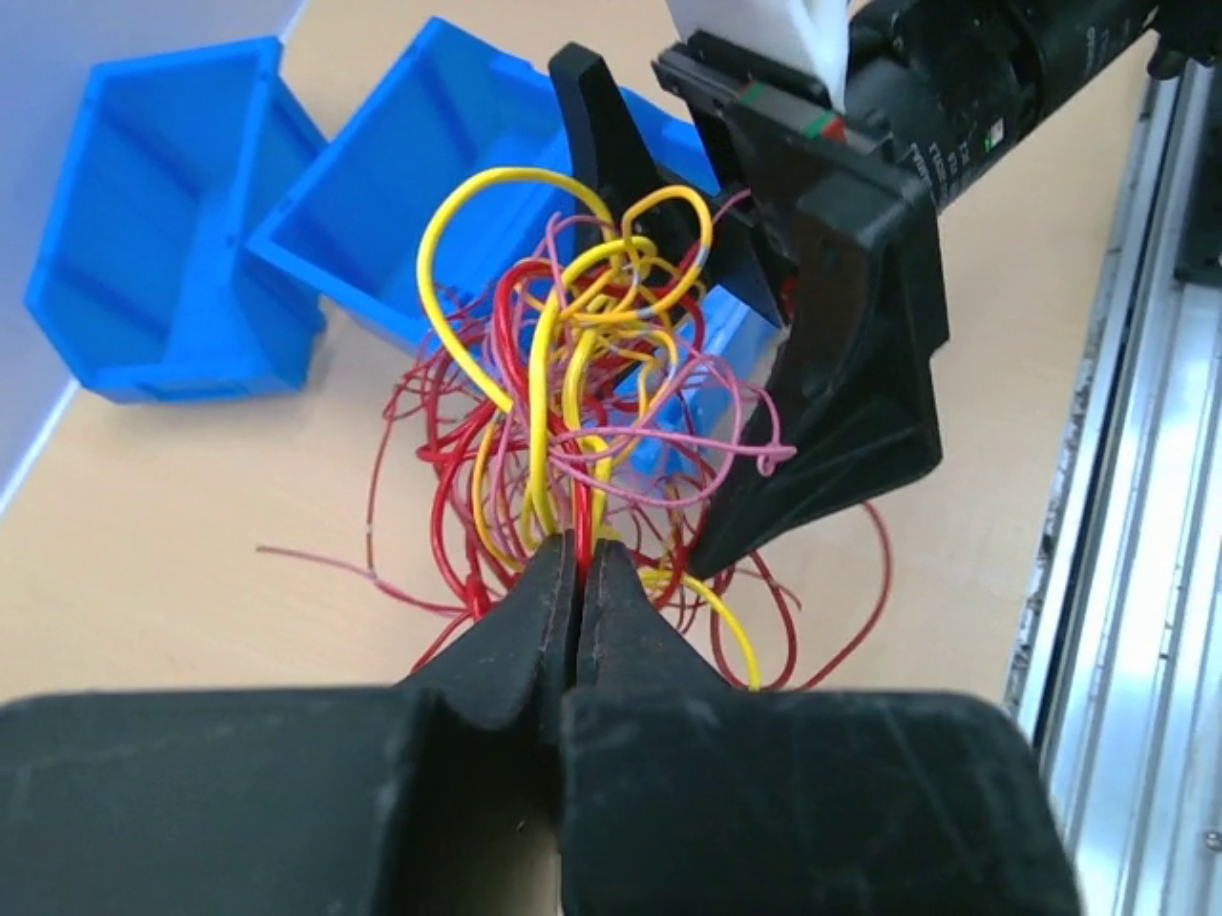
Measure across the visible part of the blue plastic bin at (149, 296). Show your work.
Real size ≈ 25.0 cm
Edges: (175, 54), (175, 401)
Size in the image = 401 − 54 = 347 px
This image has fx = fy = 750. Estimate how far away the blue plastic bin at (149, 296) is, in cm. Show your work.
Distance from the camera = focal length × real size / size in the image = 750 × 25.0 / 347 = 54.0 cm
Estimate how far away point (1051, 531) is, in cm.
43.6
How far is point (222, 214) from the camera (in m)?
0.624
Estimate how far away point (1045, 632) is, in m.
0.420
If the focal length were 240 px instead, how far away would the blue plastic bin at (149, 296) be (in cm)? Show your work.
Distance from the camera = focal length × real size / size in the image = 240 × 25.0 / 347 = 17.3 cm
